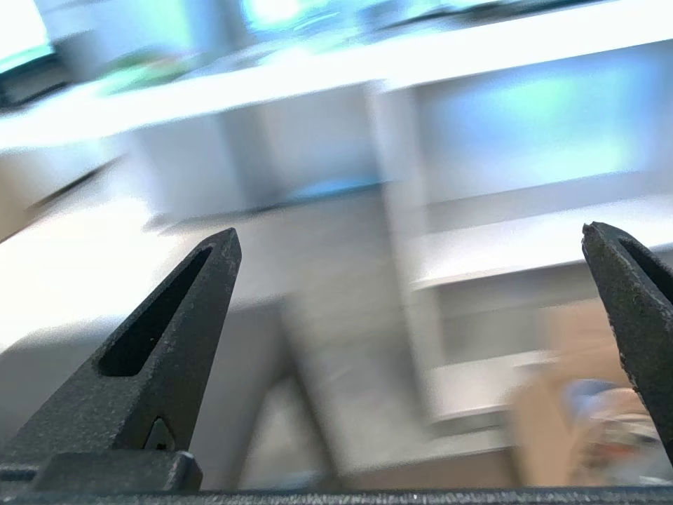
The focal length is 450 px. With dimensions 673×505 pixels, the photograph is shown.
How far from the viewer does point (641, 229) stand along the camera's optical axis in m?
0.778

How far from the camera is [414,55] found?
1.998ft

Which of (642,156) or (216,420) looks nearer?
(216,420)

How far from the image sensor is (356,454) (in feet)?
3.396

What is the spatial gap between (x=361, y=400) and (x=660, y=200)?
0.828 m

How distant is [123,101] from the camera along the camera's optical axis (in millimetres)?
656

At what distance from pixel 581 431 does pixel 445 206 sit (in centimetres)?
54.0

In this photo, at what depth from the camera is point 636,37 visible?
1.921ft

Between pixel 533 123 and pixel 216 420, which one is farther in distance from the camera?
pixel 533 123

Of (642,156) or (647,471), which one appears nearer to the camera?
(647,471)

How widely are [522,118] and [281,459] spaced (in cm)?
95.1

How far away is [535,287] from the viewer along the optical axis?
1.171 metres

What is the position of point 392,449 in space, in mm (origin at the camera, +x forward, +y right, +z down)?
(1023, 129, 450)

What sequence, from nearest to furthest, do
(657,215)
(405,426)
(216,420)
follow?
(216,420) < (657,215) < (405,426)

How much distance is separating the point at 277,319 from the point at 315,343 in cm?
85.6

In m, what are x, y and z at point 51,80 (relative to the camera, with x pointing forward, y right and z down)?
(0.901, -0.532, -0.324)

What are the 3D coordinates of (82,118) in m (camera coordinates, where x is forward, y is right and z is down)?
(0.662, -0.351, -0.187)

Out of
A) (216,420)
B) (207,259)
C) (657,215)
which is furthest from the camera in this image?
(657,215)

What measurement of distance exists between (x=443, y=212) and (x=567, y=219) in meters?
0.263

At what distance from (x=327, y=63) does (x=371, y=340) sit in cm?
93.0

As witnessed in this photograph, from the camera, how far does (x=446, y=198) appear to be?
3.503ft

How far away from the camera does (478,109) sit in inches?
37.72

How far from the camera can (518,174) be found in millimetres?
1026
